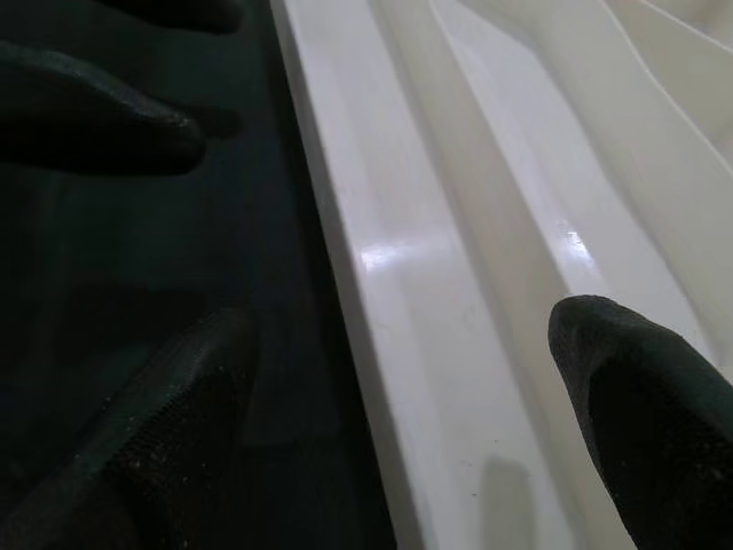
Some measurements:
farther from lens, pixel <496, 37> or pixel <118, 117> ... pixel <496, 37>
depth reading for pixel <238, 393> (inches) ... 3.4
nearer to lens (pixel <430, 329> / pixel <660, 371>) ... pixel <660, 371>
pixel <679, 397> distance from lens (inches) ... 2.4
